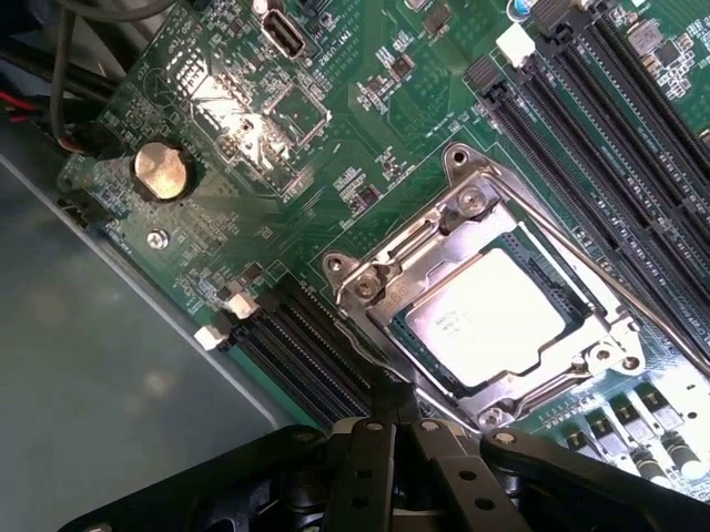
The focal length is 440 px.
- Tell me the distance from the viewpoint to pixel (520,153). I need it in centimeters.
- Maybe 13.3 cm.
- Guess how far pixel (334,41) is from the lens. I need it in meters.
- Estimated at 0.132 m.
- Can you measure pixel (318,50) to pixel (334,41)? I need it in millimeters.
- Best guess: 5 mm.
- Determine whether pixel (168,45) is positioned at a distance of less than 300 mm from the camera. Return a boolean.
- true
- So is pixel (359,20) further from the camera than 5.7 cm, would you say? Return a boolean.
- true
